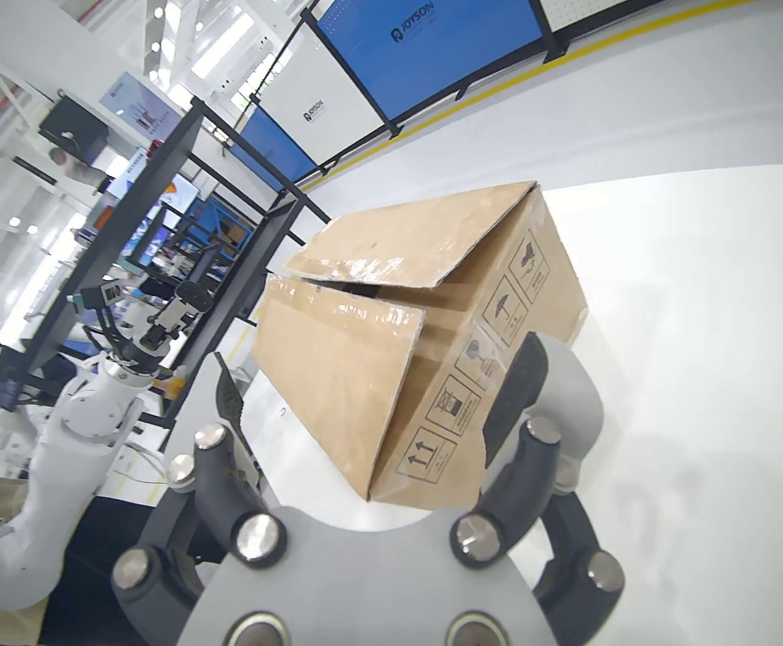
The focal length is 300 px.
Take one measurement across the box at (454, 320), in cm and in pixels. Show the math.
Physical span ≈ 25.6 cm
Edge pixels: (311, 434), (558, 239)
Apparent span = sqrt((558 - 311)^2 + (434 - 239)^2) = 315 px
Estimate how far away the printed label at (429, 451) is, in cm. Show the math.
Physical span ≈ 3.3 cm
Edge pixels: (416, 479), (438, 434)
Apparent span = sqrt((438 - 416)^2 + (479 - 434)^2) = 50 px
Distance = focal length * physical span / apparent span = 300 * 3.3 / 50 = 19.8 cm
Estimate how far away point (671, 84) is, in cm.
107.6
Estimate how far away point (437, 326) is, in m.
0.213
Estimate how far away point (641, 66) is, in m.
1.219
